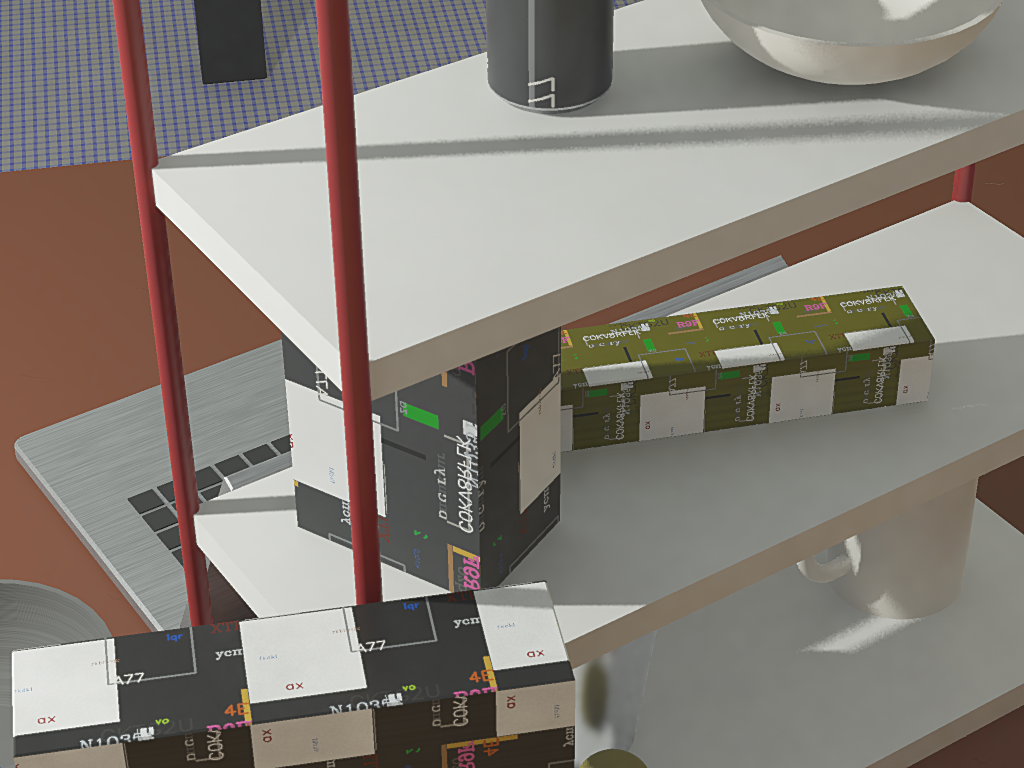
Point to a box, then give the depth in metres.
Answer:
(742, 367), 1.071 metres

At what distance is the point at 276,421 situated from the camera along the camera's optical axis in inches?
55.41

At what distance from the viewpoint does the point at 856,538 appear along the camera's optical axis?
123.5 centimetres

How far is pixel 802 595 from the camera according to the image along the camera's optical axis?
1.270 meters

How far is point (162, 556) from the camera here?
51.54 inches

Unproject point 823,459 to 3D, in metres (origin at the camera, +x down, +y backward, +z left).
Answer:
(0.035, -1.073, -0.145)

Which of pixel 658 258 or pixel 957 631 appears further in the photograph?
pixel 957 631

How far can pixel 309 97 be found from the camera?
3.581 m

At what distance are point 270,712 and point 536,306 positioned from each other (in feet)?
0.585

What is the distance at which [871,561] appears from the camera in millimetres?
1236

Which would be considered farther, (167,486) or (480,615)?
(167,486)

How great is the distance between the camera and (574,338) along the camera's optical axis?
3.568ft

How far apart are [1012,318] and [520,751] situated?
1.383 ft

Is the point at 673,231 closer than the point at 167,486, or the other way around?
the point at 673,231

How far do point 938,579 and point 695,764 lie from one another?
17.7 cm

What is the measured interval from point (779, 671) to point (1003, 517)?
205mm

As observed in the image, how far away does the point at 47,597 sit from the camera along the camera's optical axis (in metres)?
1.227

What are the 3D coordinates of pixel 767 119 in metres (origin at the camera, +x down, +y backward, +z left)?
(-0.110, -0.962, -0.106)
